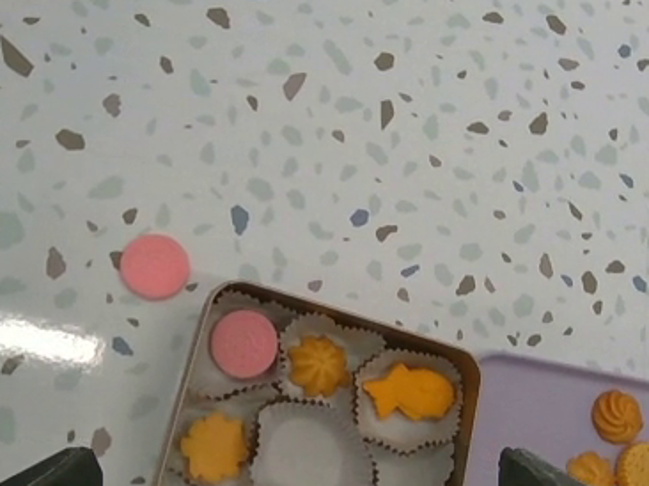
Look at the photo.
### Horizontal position check: is the lone pink cookie @ x=156, y=265 right or left of the orange ridged round in the image?
Left

### On screen, is the pink disc positioned down or up compared with the lone pink cookie @ x=156, y=265?
Down

### On screen, must the lone pink cookie @ x=156, y=265 move down or up to reach the orange flower cookie @ x=215, y=444?
Down

### Is the orange ridged round narrow enough to grasp if the fingers open to 20 mm?
No

### Image-space vertical direction needed to move the orange flower cookie @ x=215, y=444 onto the orange ridged round: up or down?
Up

### quick one: does the orange ridged round move right or left to get to the orange flower cookie @ x=215, y=444?
Left

### if the fingers only open to 90 mm, is the pink disc too wide for them?
No

